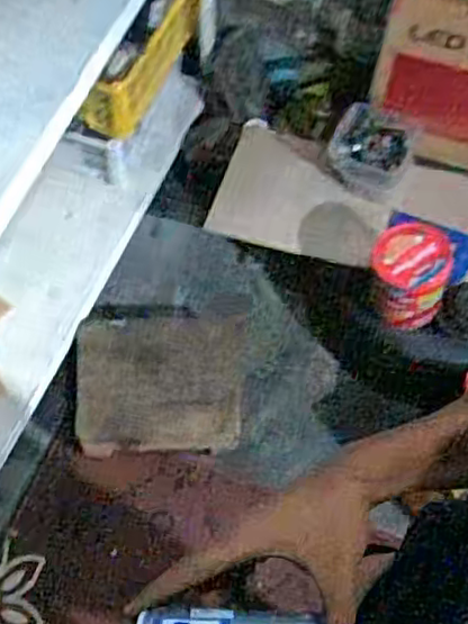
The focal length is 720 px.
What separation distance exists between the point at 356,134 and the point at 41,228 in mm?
709

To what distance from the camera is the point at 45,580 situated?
1435mm

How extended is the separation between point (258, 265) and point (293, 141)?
0.29 meters

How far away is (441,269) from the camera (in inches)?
56.33

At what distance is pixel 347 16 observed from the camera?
5.835 feet

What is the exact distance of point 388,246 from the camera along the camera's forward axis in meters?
1.44

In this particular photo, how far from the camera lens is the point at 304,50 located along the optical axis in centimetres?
185.2

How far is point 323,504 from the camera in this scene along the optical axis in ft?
5.09

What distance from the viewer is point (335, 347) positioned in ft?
5.18

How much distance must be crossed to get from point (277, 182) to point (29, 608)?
1057 mm

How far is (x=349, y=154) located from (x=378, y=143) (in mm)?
68

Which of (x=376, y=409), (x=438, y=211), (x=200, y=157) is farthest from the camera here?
(x=200, y=157)

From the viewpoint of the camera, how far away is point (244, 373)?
1.58 meters

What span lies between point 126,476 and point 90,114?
2.535ft

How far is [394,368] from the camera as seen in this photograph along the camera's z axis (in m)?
1.51

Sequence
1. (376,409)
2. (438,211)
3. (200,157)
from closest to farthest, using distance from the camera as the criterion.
(376,409)
(438,211)
(200,157)

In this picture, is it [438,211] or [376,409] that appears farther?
[438,211]

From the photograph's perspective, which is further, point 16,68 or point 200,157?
point 200,157

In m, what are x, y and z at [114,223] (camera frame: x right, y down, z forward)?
(-0.288, -0.197, 1.778)

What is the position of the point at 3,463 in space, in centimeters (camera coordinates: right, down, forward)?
(-49.8, 32.9, 149.8)

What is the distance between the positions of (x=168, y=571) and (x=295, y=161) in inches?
36.68

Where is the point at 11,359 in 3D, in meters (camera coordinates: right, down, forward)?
(-0.478, 0.107, 1.534)

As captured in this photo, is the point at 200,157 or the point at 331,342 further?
the point at 200,157
